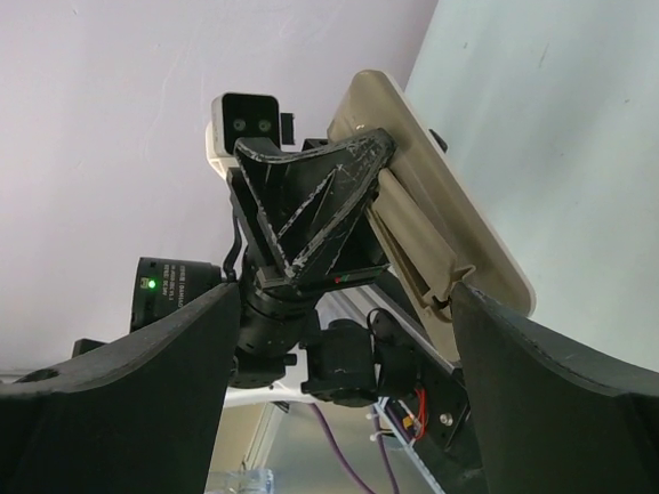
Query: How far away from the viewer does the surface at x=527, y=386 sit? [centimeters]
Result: about 9 centimeters
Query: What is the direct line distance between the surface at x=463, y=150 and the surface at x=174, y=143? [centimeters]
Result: about 40 centimeters
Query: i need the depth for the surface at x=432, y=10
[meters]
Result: about 0.70 meters
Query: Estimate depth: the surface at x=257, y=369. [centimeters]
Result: about 33 centimeters
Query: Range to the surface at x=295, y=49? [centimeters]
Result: about 65 centimeters
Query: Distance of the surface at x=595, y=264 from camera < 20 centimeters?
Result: nope
